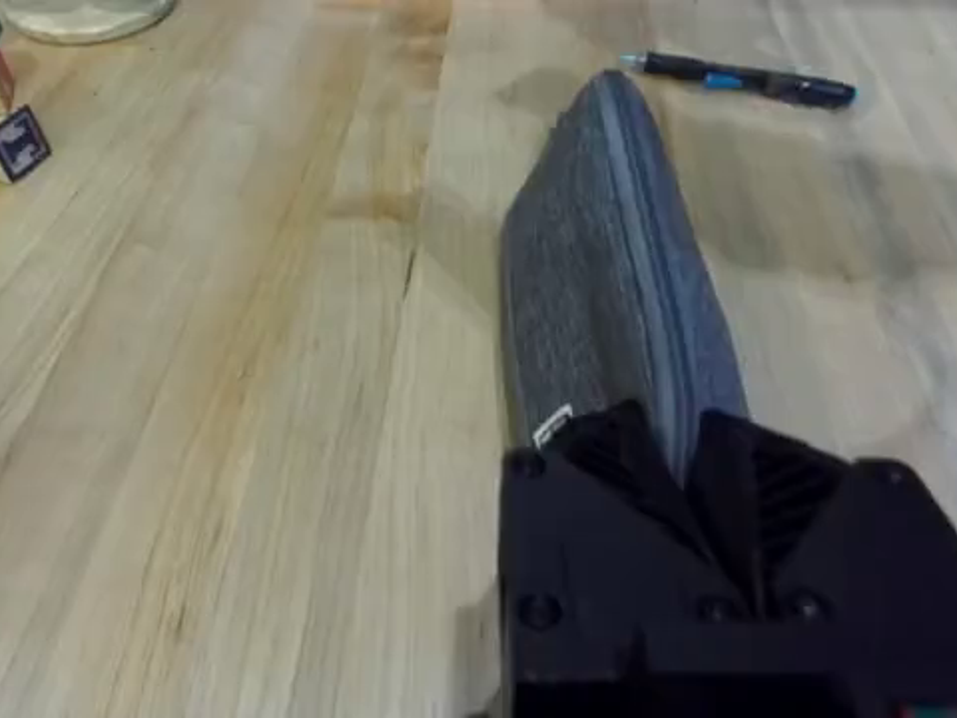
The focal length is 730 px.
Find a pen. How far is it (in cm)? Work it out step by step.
Location: (792, 88)
Edges: (622, 62), (854, 98)
Apparent span = sqrt((854 - 622)^2 + (98 - 62)^2) = 235 px
Physical span: about 14.1 cm
Distance = focal length * physical span / apparent span = 730 * 14.1 / 235 = 43.8 cm
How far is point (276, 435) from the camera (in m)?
0.280
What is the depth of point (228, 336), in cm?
31.0
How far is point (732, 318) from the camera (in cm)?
33.2
